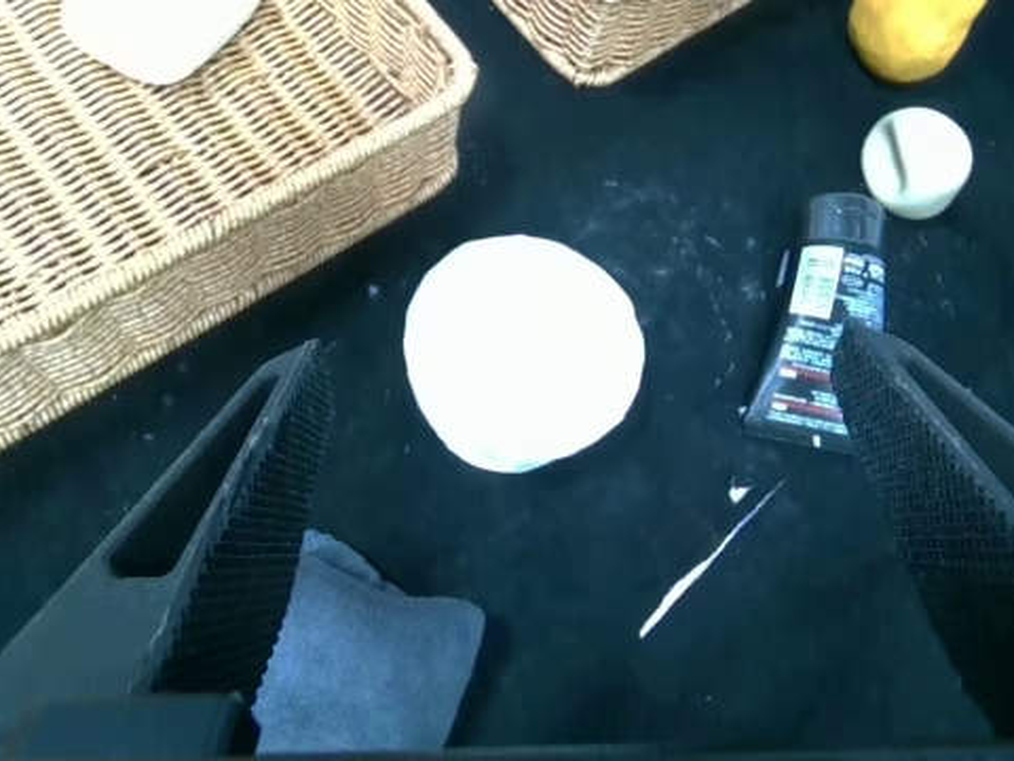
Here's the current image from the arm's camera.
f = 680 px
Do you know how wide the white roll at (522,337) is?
It's about 4 inches across.

